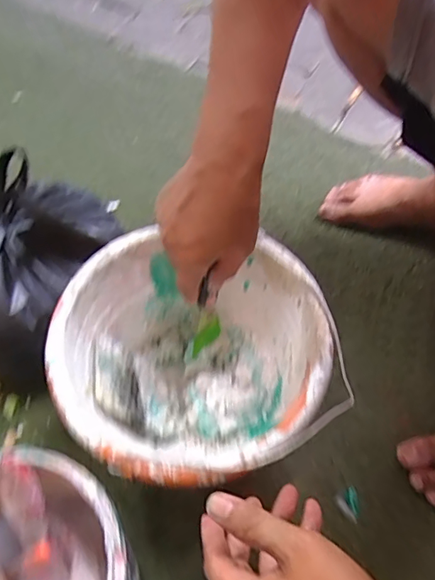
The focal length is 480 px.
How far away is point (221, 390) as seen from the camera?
0.502 metres

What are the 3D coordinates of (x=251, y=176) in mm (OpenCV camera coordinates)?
(26, -88, 366)

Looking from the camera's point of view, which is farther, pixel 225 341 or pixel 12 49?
pixel 12 49

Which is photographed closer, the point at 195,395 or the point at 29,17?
the point at 195,395

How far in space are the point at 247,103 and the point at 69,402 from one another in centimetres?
27.0

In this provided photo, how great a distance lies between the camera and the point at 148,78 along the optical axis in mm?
893

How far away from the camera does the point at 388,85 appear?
444 mm

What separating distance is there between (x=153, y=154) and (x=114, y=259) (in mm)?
375

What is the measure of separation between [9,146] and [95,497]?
66.7 cm

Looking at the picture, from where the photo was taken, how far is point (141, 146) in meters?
0.785

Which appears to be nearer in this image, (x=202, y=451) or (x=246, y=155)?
(x=246, y=155)

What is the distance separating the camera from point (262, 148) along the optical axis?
14.19 inches

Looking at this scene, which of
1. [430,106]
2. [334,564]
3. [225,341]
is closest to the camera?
[334,564]

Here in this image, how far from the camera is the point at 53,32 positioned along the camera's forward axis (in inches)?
39.71

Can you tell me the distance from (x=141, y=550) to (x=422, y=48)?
1.682ft

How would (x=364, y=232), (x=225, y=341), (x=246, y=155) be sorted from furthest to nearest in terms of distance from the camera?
(x=364, y=232) → (x=225, y=341) → (x=246, y=155)

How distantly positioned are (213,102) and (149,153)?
0.439 meters

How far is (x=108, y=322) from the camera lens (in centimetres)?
49.1

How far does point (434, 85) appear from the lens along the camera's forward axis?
0.411 m

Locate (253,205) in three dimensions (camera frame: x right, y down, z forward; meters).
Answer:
(0.029, -0.068, 0.382)

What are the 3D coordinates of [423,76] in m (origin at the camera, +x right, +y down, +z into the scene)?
(0.180, -0.186, 0.410)

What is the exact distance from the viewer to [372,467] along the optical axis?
505 mm

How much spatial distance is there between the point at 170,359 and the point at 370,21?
1.300ft
